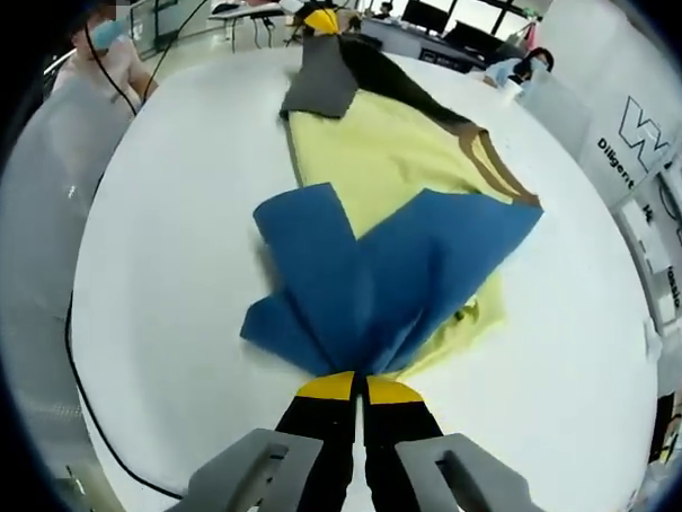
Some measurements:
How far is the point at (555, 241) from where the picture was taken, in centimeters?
21.1
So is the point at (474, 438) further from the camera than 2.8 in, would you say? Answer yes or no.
Yes.
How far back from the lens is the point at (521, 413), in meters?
0.112
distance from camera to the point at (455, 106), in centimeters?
33.9
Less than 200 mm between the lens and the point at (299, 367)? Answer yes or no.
Yes.
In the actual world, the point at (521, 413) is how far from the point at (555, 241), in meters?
0.217
